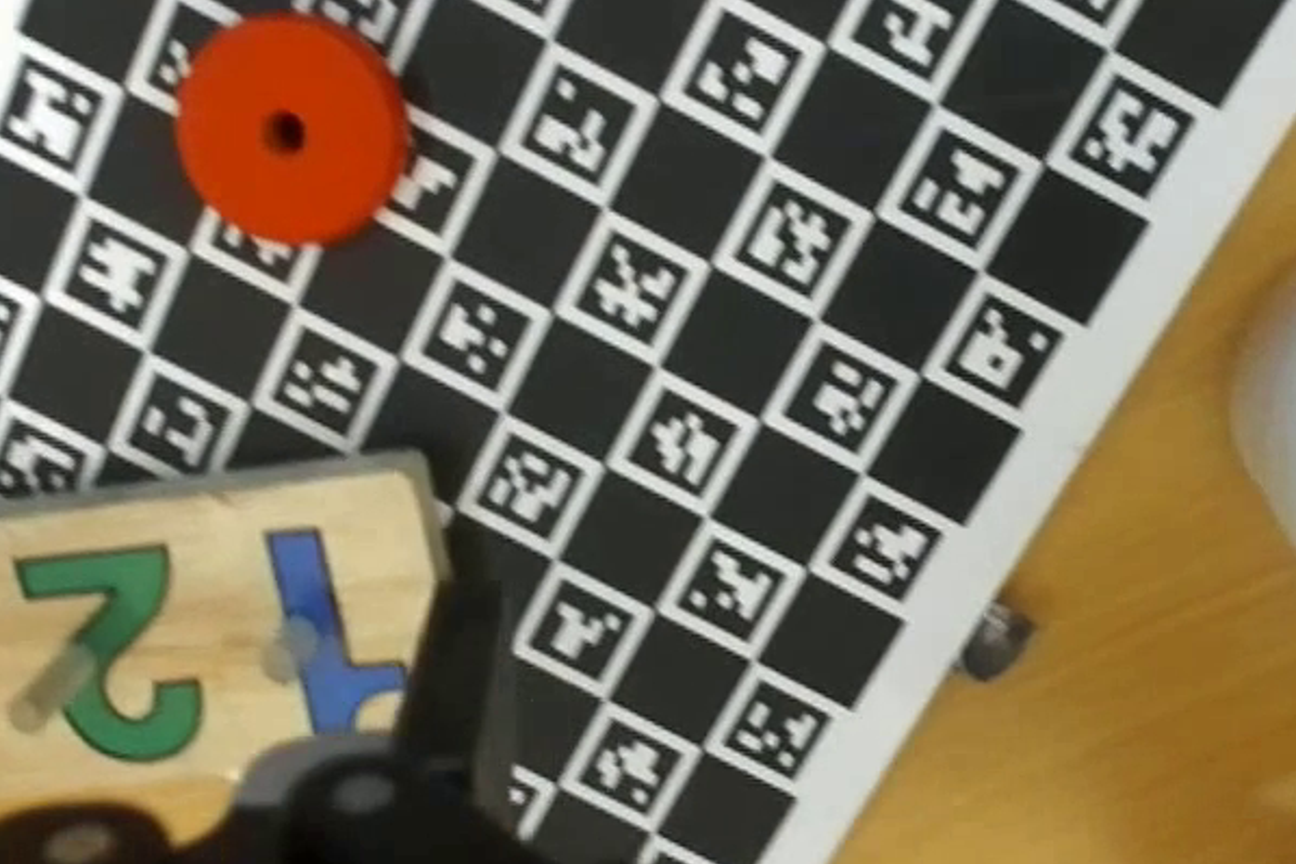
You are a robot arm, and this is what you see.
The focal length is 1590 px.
Q: Does the lone orange-red disc come in wider than 6 cm? Write 1 for yes and 0 for no.
A: 0
Q: For the black-and-white checkered board near 744,70 to end up at the lone orange-red disc, does it shift right or left?
A: left
